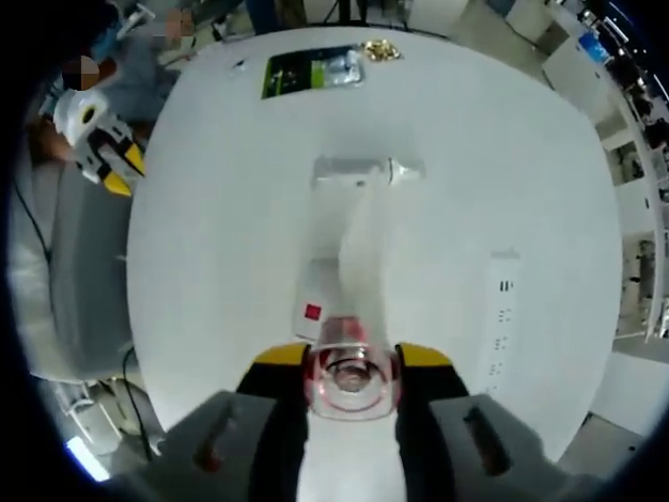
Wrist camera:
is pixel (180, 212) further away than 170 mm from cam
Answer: Yes
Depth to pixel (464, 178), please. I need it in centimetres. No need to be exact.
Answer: Approx. 25 cm
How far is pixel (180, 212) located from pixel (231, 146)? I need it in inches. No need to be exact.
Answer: Approx. 5 in
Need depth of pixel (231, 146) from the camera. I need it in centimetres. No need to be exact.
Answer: Approx. 27 cm
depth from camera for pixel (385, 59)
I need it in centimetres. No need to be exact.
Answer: Approx. 26 cm
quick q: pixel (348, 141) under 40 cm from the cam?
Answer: Yes
